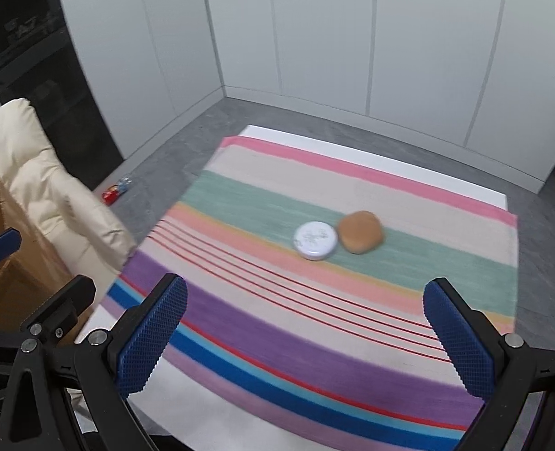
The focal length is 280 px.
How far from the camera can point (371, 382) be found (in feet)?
0.91

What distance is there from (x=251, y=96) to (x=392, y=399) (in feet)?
5.18

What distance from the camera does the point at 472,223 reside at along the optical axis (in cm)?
37.6

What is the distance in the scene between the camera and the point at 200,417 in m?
0.27

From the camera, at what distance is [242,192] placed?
1.549 feet

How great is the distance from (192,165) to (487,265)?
120.8cm

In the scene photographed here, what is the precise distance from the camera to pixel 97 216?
0.39 m

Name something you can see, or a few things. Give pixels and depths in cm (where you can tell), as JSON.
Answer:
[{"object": "striped cloth", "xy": [302, 319], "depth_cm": 33.5}, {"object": "grey floor", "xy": [210, 126], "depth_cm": 142.7}, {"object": "cream armchair", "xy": [15, 172]}, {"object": "round white tin", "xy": [316, 240], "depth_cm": 38.2}, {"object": "small red can", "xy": [110, 194], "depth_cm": 115.0}]

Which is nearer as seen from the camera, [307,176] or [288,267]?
[288,267]

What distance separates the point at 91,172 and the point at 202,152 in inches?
21.97

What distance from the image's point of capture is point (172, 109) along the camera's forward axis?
1339 millimetres

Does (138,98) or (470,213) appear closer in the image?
(470,213)

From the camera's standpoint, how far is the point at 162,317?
0.300 feet

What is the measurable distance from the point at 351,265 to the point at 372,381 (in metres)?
0.16

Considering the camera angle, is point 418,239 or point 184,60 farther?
point 184,60

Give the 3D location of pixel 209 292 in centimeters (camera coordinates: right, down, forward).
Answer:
(-9.2, 9.2, 37.1)

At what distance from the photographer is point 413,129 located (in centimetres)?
110.4

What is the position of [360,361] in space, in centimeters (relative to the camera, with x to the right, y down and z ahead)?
(9.2, 16.1, 29.4)
